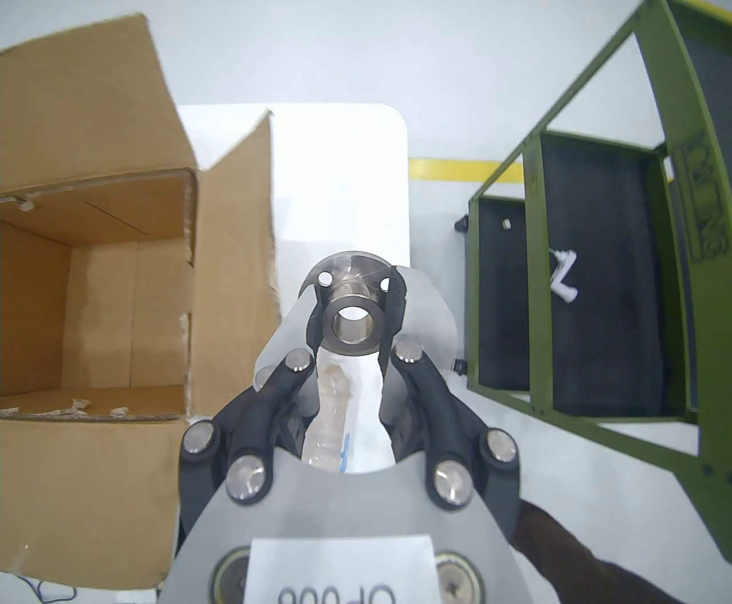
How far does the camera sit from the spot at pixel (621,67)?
1.250 metres or so.
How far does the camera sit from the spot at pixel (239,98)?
1.147 metres or so.
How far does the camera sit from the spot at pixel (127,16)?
0.183 metres or so.
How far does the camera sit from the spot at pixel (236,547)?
0.048 metres or so.
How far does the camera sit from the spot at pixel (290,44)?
1.201 metres or so.
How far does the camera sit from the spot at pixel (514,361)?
0.861 metres or so.
